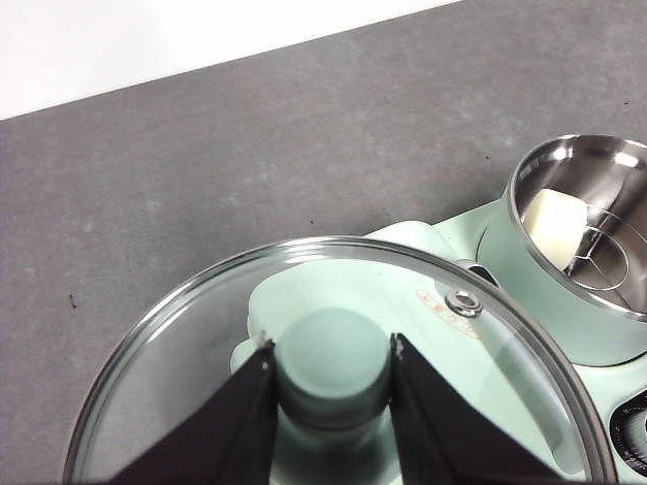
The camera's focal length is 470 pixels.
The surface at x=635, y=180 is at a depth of 13.8 inches.
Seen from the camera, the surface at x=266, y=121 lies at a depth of 22.1 inches.
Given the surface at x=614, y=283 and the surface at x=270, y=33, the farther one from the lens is the surface at x=270, y=33.
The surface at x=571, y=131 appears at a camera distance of 22.3 inches.
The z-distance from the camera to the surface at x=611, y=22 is 27.4 inches.
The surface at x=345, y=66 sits 24.6 inches from the camera.
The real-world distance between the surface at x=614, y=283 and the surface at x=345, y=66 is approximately 16.5 inches.
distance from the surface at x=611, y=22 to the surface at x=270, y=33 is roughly 20.2 inches
